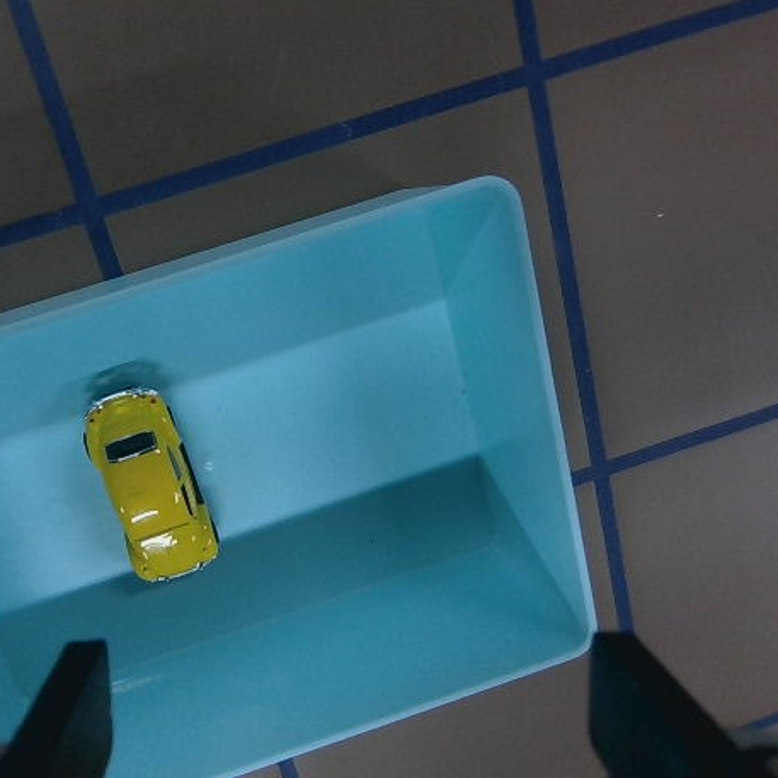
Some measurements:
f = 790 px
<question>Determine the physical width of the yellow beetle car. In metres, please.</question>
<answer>approximately 0.046 meters</answer>
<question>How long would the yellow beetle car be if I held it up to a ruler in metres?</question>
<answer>approximately 0.107 meters</answer>
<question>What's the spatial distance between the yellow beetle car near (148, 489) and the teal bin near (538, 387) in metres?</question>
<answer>approximately 0.195 meters</answer>
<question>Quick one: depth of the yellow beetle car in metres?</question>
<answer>approximately 0.401 meters</answer>
